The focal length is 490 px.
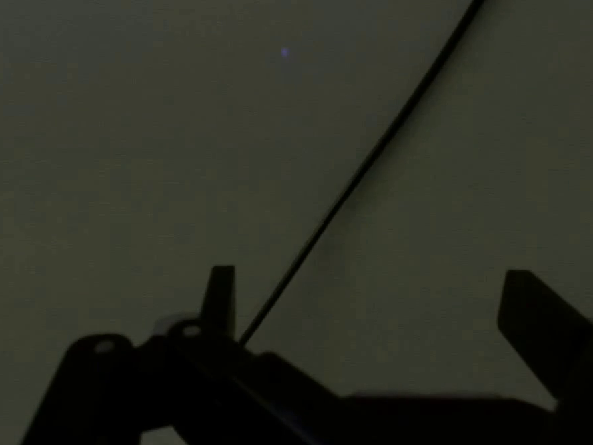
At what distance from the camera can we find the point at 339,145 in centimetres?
20.7

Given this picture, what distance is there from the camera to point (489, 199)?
0.685 feet

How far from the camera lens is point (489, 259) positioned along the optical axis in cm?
21.7

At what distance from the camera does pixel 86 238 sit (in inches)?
9.09

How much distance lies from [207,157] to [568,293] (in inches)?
6.69

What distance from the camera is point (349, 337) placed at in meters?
0.236

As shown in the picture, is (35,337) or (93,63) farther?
(35,337)

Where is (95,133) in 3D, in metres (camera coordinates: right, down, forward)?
(-0.089, -0.039, 0.215)

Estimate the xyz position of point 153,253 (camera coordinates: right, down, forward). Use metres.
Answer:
(-0.068, 0.015, 0.230)

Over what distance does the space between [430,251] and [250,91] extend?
10.4 centimetres

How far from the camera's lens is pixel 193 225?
224 millimetres

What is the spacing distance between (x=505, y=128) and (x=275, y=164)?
0.095 metres

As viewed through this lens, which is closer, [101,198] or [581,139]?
[581,139]

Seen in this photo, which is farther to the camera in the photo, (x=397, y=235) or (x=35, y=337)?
(x=35, y=337)

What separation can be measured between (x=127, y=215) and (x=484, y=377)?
18.6 cm

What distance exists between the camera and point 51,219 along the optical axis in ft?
0.752

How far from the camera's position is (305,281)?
0.749 feet
